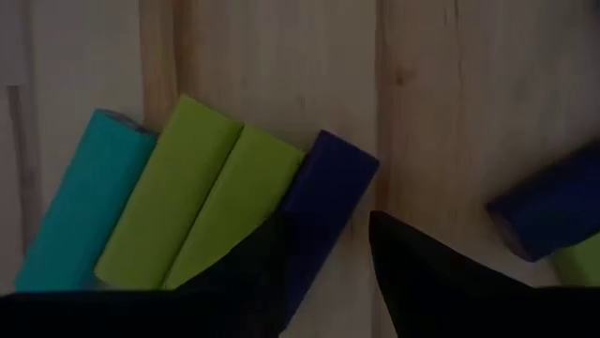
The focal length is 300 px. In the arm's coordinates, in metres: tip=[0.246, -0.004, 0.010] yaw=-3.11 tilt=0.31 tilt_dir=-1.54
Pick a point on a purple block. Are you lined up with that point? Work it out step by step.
Purple block: at (322, 192)
Spot straight below the gripper: (330, 225)
Offset right in the picture ≈ -0.003 m
Offset up in the picture ≈ 0.012 m
Picture right, in the arm's axes = (cos(yaw), sin(yaw)) = (cos(-3.11), sin(-3.11)) = (-1.000, -0.032)
Picture up, in the arm's axes = (-sin(yaw), cos(yaw)) = (0.032, -1.000)
Move = offset right * picture right + offset up * picture up = -0.003 * (-1.000, -0.032) + 0.012 * (0.032, -1.000) = (0.003, -0.012) m
Target = tip + move = (0.246, -0.004) + (0.003, -0.012) = (0.249, -0.016) m
Length of the move = sqrt(0.003^2 + (-0.012)^2) = 0.012 m
Lined up (within 0.02 m)? 0.012 < 0.02, so yes
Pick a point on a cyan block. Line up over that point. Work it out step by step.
Cyan block: at (76, 207)
Spot straight below the gripper: (330, 225)
Offset right in the picture ≈ -0.092 m
Offset up in the picture ≈ 0.006 m
Picture right, in the arm's axes = (cos(yaw), sin(yaw)) = (cos(-3.11), sin(-3.11)) = (-1.000, -0.032)
Picture up, in the arm's axes = (-sin(yaw), cos(yaw)) = (0.032, -1.000)
Move = offset right * picture right + offset up * picture up = -0.092 * (-1.000, -0.032) + 0.006 * (0.032, -1.000) = (0.092, -0.003) m
Target = tip + move = (0.246, -0.004) + (0.092, -0.003) = (0.338, -0.007) m
Length of the move = sqrt(0.092^2 + (-0.003)^2) = 0.092 m
Lined up already (within 0.02 m)? 0.092 >= 0.02, so no
